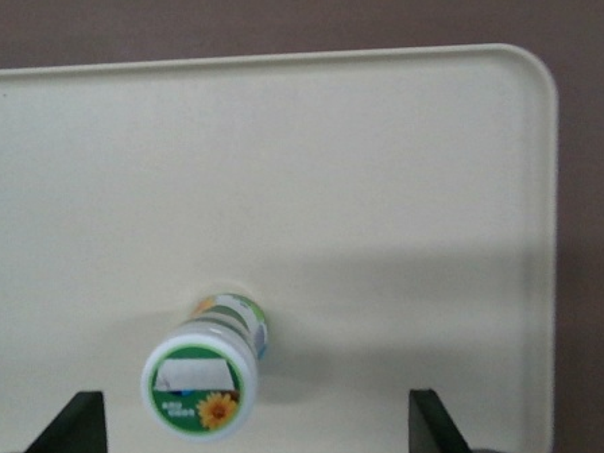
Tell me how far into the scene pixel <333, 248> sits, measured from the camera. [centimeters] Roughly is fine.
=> 32 cm
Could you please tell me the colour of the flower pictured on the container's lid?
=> Yellow-orange
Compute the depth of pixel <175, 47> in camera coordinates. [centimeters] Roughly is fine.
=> 31 cm
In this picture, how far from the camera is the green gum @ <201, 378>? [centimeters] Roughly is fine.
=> 22 cm
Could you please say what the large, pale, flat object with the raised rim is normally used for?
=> Holding or carrying items
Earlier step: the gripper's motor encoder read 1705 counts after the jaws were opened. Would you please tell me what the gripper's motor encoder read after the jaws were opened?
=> The gripper's motor encoder read 1705 counts.
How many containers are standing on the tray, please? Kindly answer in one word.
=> One
